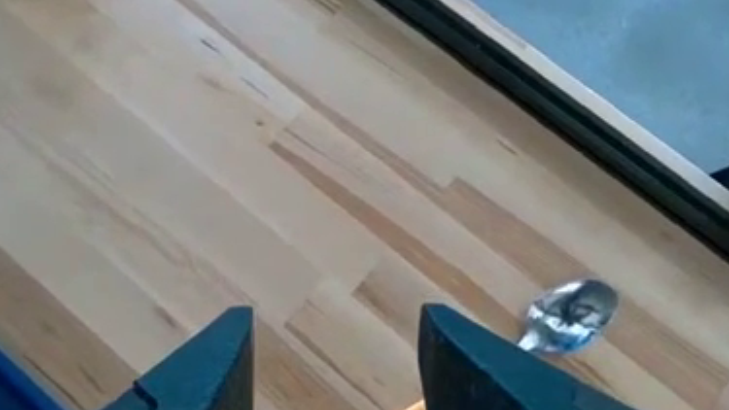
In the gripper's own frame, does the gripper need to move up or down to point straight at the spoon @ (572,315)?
down

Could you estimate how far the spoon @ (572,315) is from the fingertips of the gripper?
35.7 cm

